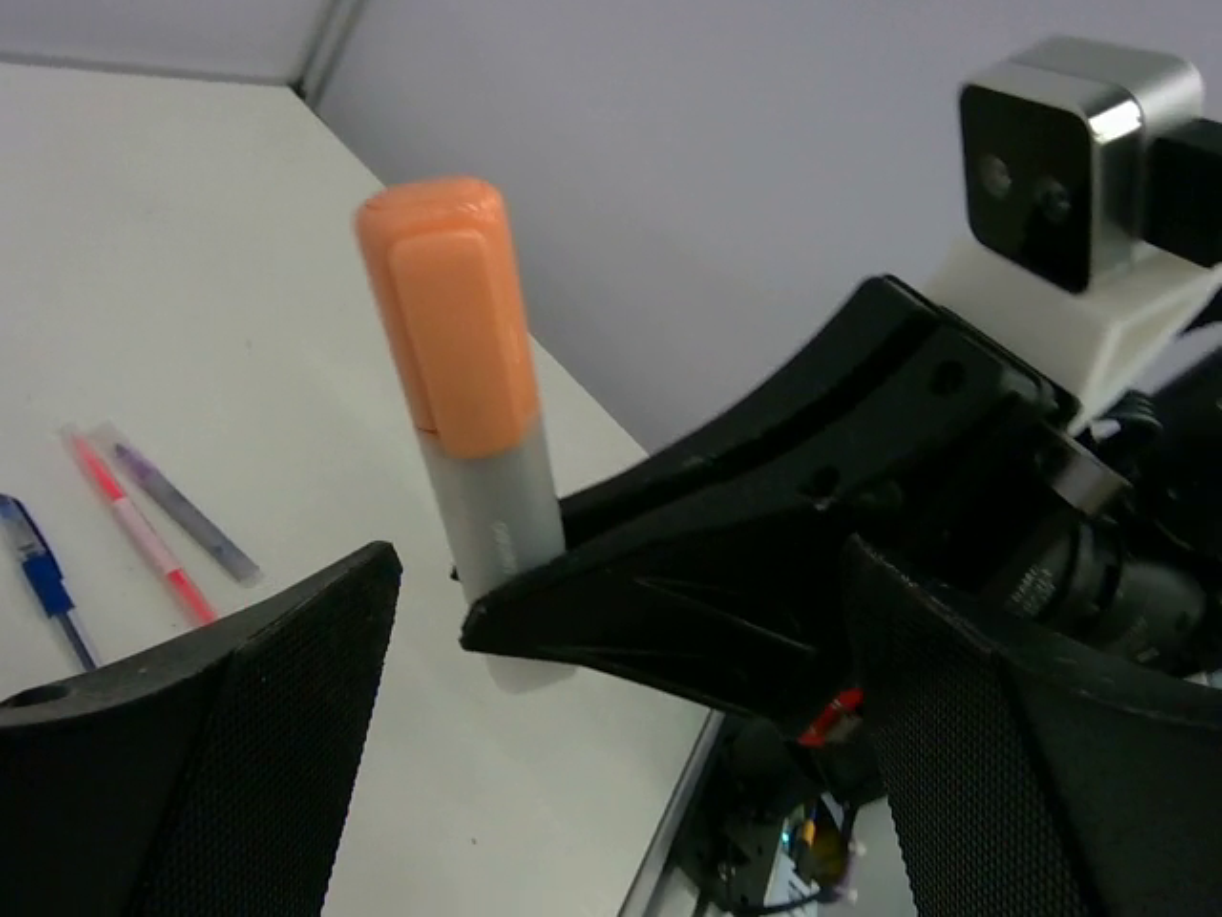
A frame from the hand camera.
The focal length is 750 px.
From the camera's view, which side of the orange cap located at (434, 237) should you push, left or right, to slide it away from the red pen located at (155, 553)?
left

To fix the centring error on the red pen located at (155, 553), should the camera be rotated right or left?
left

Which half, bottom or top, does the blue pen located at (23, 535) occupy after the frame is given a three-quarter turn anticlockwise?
top

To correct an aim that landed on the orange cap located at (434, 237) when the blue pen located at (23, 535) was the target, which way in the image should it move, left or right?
left

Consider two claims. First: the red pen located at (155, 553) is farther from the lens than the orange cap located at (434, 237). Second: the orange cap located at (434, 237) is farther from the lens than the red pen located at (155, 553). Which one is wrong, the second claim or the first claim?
the second claim

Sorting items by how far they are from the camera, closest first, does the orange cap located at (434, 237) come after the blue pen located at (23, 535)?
no

